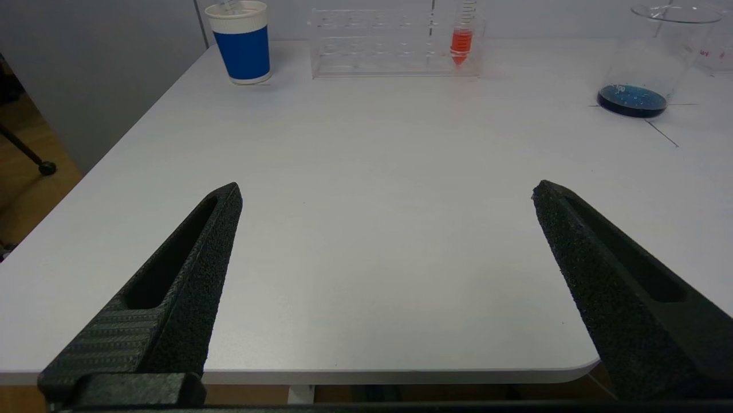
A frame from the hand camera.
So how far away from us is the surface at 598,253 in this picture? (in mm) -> 89 mm.
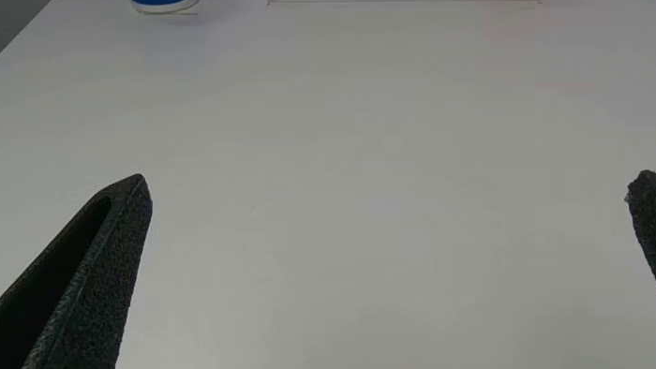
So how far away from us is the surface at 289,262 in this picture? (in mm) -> 293 mm.
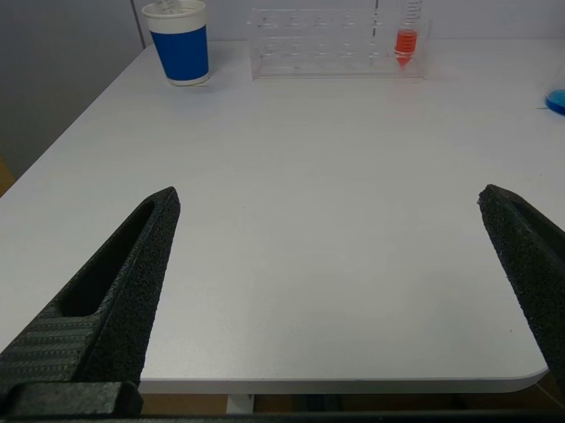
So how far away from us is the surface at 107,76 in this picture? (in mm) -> 767 mm.
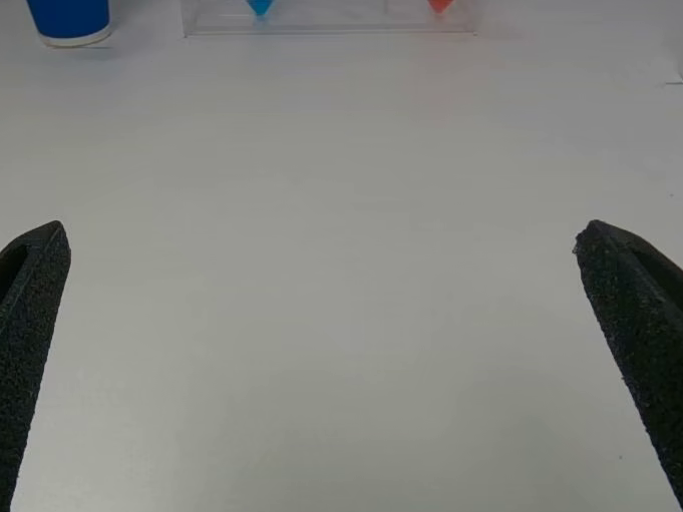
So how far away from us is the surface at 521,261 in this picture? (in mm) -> 327 mm.
